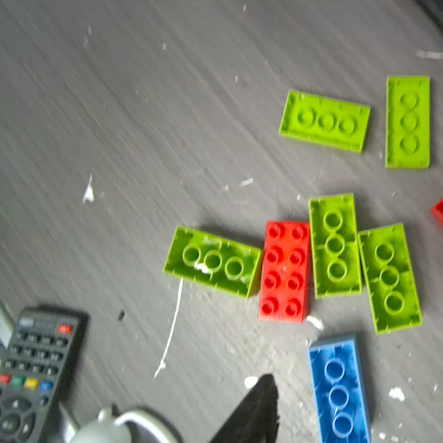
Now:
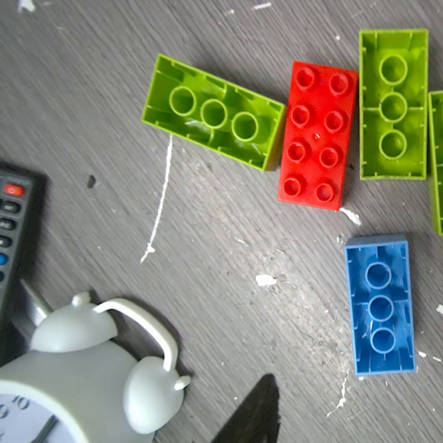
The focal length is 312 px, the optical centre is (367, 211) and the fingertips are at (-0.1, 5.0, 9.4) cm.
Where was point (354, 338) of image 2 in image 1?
[320, 425]
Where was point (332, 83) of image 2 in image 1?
[292, 233]
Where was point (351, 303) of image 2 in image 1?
[316, 395]
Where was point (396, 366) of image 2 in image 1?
out of view
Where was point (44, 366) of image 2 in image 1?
out of view
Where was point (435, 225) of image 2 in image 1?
[373, 325]
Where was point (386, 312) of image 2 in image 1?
[344, 400]
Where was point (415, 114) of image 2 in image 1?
[351, 247]
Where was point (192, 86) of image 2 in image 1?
[198, 244]
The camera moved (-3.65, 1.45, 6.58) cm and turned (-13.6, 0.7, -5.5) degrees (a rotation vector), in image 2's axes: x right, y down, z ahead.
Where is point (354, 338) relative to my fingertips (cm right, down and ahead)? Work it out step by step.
Match in image 1: (320, 425)
Lens distortion: small
Corrected for the turn = (320, 425) rotated by (13.6, -0.7, 5.5) degrees = (307, 325)
Shift in x = 307 - 354 = -47 px
Pixels from centre = 307 - 367 = -60 px
Depth = (focal length * move right - pixels from centre * move ahead) / shift = (312 * (-3.65) - (-60) * 6.58) / (-47) = (-1138.8 - (-394.8)) / (-47) = -744 / (-47) = 15.8 cm
Right of the camera ≈ -0.6 cm
Down from the camera ≈ 6.1 cm
From the fingertips = (right, down, depth) - fingertips = (-0.6, 6.1, 15.8) - (-0.1, 5.0, 9.4) = (-0.5, 1.1, 6.4) cm
If I closed now, would that point be between the fingertips? no
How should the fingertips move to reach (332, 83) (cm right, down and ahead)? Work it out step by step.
Match in image 1: (292, 233)
Lens distortion: small, but non-square pixels can throw off triangulation
Depth by eye ≈ 14.6 cm
Right of the camera ≈ -1.6 cm
Down from the camera ≈ -5.6 cm
From the fingertips = (right, down, depth) - fingertips = (-1.6, -5.6, 14.6) - (-0.1, 5.0, 9.4) = (-1.5, -10.6, 5.2) cm
If I closed now, would that point be between the fingertips? no
